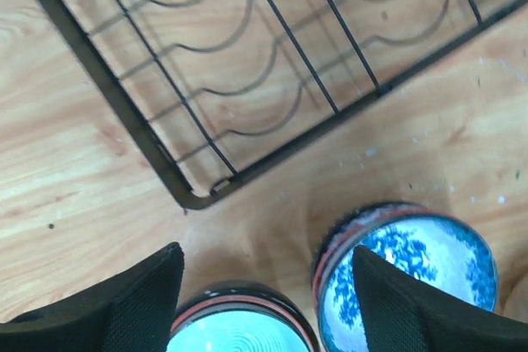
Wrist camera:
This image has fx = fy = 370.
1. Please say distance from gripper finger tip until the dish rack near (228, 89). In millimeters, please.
Distance is 182 mm.
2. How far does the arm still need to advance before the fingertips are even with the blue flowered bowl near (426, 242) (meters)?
It's 0.065 m.
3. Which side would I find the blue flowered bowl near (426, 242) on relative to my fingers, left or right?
From what I can see, right.
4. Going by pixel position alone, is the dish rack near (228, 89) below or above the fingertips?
The dish rack near (228, 89) appears above the fingertips in the frame.
